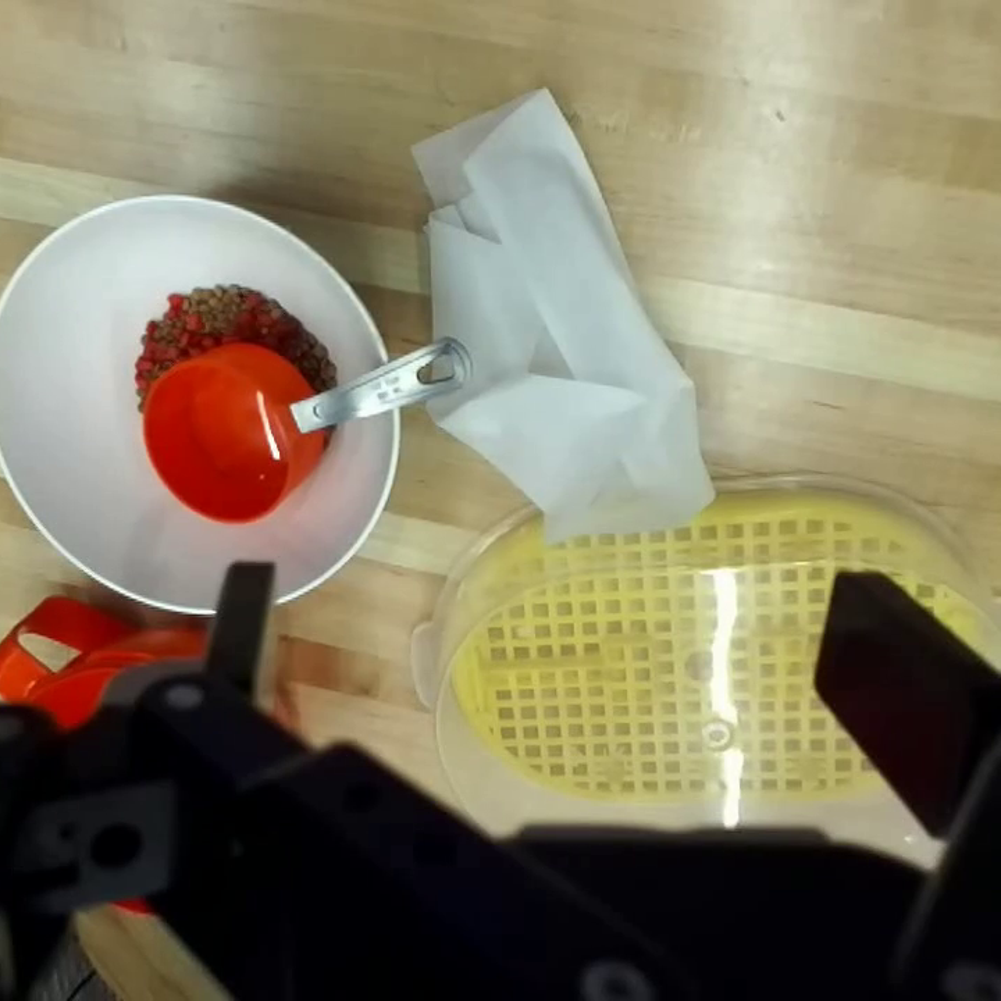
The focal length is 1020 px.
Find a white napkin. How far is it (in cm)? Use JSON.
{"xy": [574, 405], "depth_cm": 42.6}
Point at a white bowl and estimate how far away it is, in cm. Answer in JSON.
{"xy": [149, 248], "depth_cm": 42.5}
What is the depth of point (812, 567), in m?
0.448
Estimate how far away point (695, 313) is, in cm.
42.9
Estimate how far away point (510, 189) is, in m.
0.411
